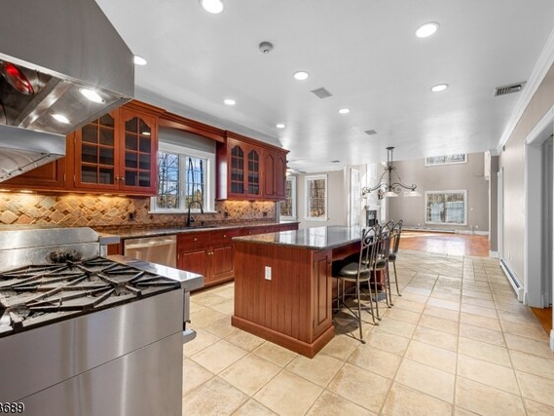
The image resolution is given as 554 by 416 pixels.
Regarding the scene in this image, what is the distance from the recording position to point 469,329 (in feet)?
8.52

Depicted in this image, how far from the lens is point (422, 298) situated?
3.46 metres

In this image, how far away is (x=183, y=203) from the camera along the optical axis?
4.36 metres

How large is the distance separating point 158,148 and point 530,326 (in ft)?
15.6

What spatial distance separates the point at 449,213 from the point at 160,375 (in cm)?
1476

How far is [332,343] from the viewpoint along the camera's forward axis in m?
2.36

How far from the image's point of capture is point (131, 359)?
0.90 metres

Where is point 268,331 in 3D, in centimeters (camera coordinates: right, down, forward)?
(-8, 115, 243)

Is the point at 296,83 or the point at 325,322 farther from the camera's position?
the point at 296,83

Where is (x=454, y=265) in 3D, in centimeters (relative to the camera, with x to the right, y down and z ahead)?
(367, 119, 535)

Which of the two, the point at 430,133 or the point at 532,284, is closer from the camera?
the point at 532,284

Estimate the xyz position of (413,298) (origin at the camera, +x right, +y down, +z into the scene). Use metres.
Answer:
(1.83, 1.21, 3.46)

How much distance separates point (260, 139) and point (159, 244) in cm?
306

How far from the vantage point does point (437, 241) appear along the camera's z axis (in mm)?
9147

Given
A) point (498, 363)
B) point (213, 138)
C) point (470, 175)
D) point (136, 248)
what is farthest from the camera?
point (470, 175)

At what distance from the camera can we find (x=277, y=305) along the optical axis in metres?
2.39

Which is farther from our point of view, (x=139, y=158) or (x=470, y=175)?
(x=470, y=175)

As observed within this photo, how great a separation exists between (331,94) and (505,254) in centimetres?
457

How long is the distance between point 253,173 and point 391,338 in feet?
11.7

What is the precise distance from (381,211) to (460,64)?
35.2 ft

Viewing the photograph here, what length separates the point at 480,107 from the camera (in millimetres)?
3714

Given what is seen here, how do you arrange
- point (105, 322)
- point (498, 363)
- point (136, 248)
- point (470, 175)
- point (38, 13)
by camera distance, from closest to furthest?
1. point (38, 13)
2. point (105, 322)
3. point (498, 363)
4. point (136, 248)
5. point (470, 175)

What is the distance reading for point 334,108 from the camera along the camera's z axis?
3828mm
